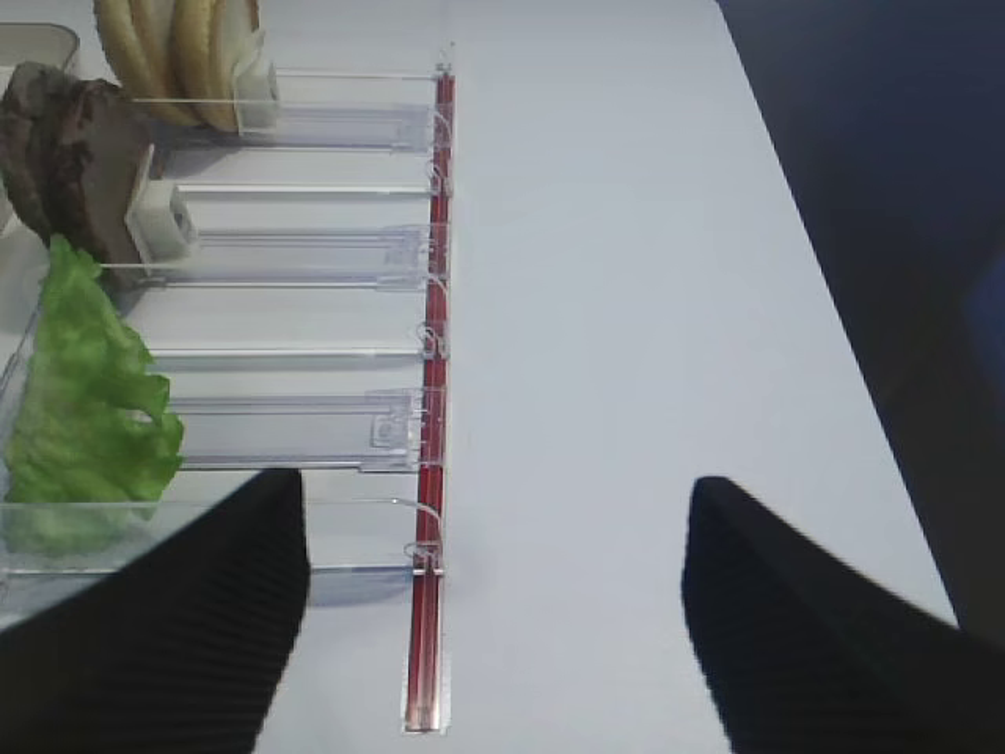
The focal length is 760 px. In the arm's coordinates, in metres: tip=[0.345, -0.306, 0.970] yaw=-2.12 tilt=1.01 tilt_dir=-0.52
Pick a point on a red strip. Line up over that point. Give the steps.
Red strip: pixel (431, 473)
Spot straight below the gripper: (516, 699)
Error right in the picture ≈ -0.030 m
Error up in the picture ≈ 0.074 m
Picture right, in the arm's axes = (cos(yaw), sin(yaw)) = (cos(-2.12), sin(-2.12)) = (-0.522, -0.853)
Picture up, in the arm's axes = (-sin(yaw), cos(yaw)) = (0.853, -0.522)
Move = error right × picture right + error up × picture up = -0.030 × (-0.522, -0.853) + 0.074 × (0.853, -0.522) = (0.079, -0.013) m
Target = tip + move = (0.345, -0.306) + (0.079, -0.013) = (0.424, -0.319) m
Distance to move = √(0.079² + (-0.013)²) = 0.080 m
Lined up already (within 0.02 m)? 0.080 ≥ 0.02, so no
